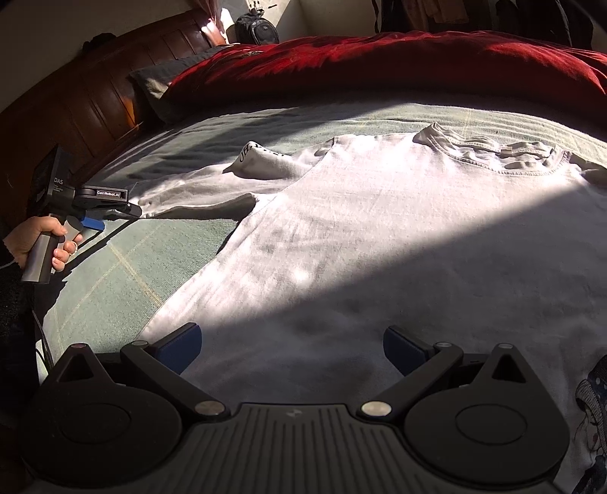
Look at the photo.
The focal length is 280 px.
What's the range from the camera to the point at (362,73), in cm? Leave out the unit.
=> 51.6
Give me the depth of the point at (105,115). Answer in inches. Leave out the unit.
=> 37.0
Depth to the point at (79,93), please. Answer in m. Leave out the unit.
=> 0.812
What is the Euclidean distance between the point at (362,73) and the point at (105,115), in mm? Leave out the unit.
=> 1116
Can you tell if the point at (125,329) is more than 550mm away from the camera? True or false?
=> false
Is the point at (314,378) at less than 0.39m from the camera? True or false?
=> true
